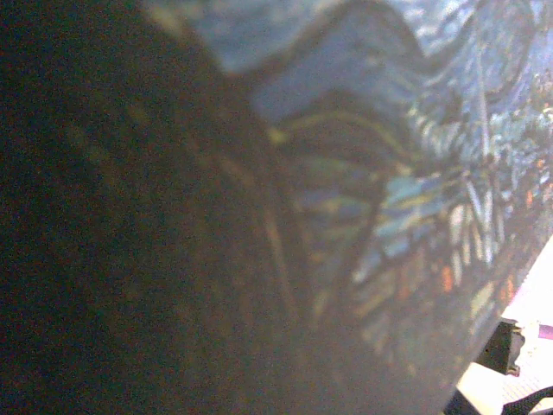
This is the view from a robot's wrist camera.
Along the viewing direction, how far away is the surface at column 524, row 342 (mm)? Leave out the unit.
Answer: 157
Estimate, in the real 3D scene, the distance from the surface at column 510, row 360 to the surface at column 524, row 342. In mm, please. Leave out the unit.
Answer: 18
what is distance of the surface at column 510, row 360 to the camera
In mm, please. Leave out the unit.
Answer: 146
